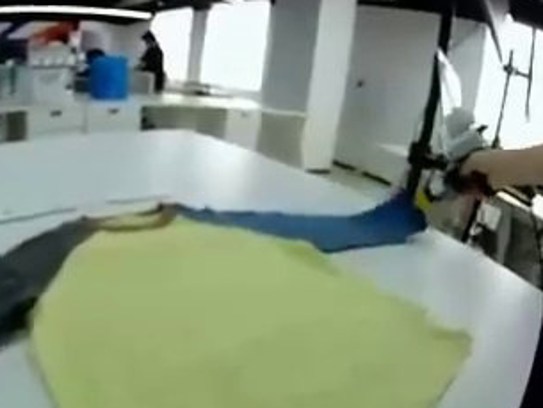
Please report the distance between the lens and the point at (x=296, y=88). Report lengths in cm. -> 428.4 cm.
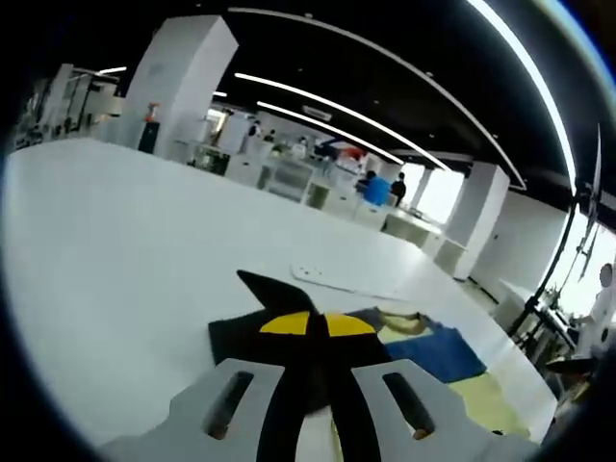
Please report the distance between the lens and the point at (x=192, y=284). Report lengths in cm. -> 25.1 cm.
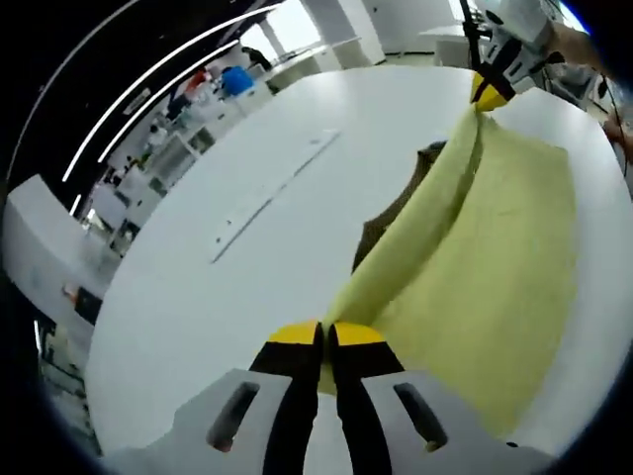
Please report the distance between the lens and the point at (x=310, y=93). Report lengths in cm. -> 55.9 cm.
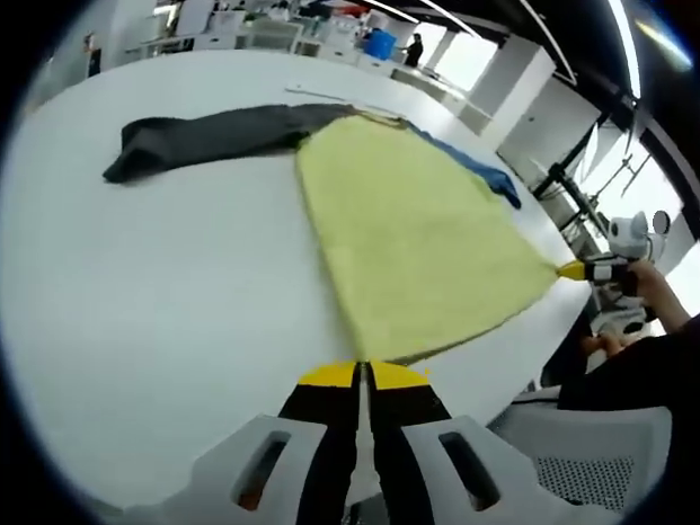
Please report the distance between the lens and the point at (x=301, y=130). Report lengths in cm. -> 27.8 cm.
